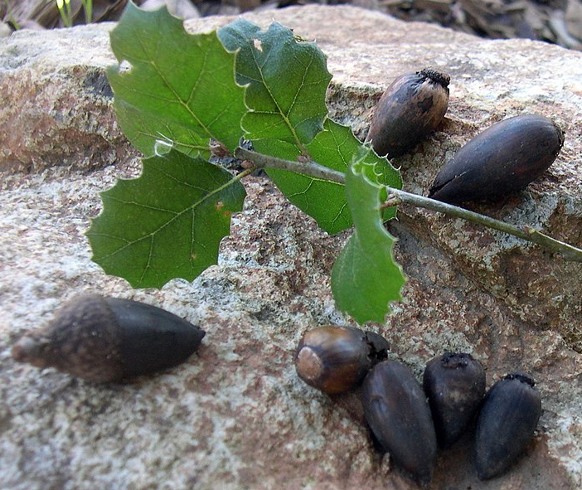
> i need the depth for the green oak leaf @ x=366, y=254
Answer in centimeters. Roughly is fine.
21 cm.
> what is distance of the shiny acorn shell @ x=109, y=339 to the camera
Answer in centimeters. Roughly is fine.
21 cm.
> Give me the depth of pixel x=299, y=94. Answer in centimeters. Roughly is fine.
24 cm.
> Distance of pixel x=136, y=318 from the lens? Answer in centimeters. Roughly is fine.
21 cm.
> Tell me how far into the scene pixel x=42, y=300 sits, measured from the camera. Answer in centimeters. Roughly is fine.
23 cm.
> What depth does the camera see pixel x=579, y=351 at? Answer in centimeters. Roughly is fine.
25 cm.
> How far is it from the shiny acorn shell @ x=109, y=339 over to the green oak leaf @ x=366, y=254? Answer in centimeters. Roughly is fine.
6 cm.
